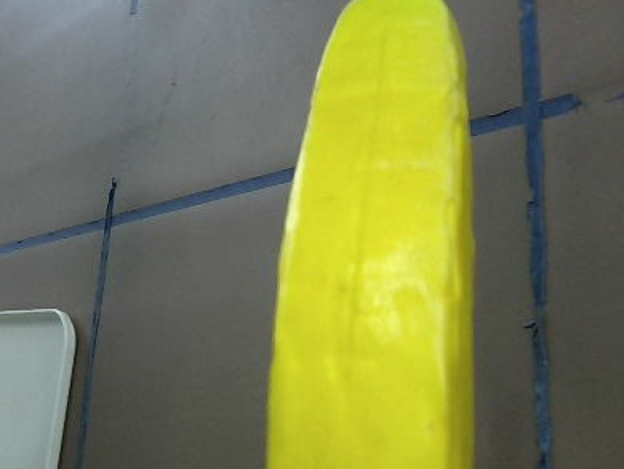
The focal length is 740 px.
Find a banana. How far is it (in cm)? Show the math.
Position in the image: (373, 362)
Edge pixels: (278, 295), (470, 293)
Size in pixels = sqrt((470 - 278)^2 + (295 - 293)^2) = 192 px
Real size: about 3.4 cm
Distance = focal length * real size / size in pixels = 740 * 3.4 / 192 = 13.1 cm
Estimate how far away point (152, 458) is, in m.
0.54
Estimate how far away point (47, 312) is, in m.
0.68
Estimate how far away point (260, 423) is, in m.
0.47
